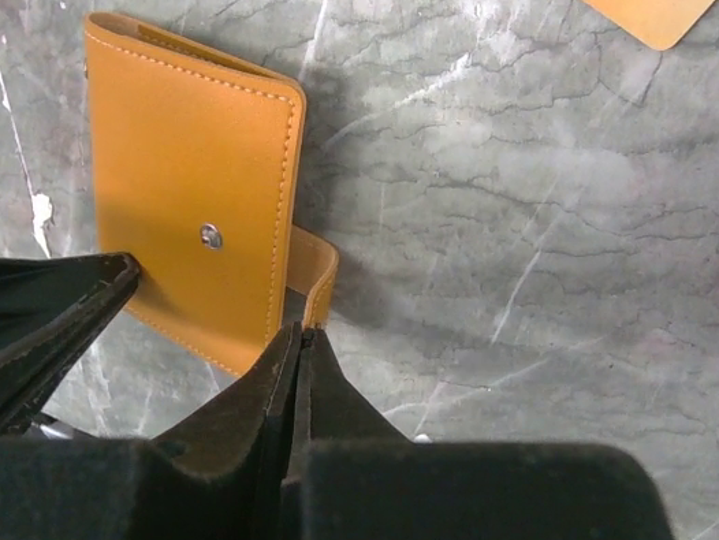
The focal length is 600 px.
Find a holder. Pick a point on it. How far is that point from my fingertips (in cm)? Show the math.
Where the fingertips would meet: pixel (302, 337), depth ≈ 14.9 cm
Holder: pixel (192, 183), depth ≈ 17.3 cm
Forward = object depth - fingertip depth = 17.3 - 14.9 = 2.4 cm
Right of the fingertips ≈ -3.3 cm
Down from the fingertips ≈ -4.2 cm
Straight-line distance = sqrt(forward^2 + right^2 + down^2) = sqrt(2.4^2 + (-3.3)^2 + (-4.2)^2) = 5.9 cm
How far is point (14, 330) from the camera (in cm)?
17.4
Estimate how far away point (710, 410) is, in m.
0.142
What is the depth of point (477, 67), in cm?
13.6
